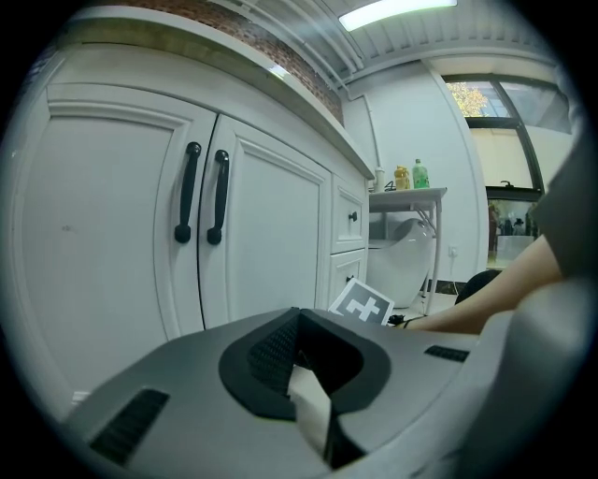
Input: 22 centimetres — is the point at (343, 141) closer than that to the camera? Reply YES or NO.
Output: NO
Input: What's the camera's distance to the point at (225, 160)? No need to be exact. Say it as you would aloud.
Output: sixteen centimetres
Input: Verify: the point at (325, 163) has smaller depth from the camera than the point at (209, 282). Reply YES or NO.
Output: NO
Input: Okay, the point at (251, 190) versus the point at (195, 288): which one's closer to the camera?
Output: the point at (195, 288)
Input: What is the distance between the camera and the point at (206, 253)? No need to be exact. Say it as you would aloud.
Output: sixteen centimetres
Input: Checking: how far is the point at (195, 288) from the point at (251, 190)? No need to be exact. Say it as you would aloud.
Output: sixteen centimetres
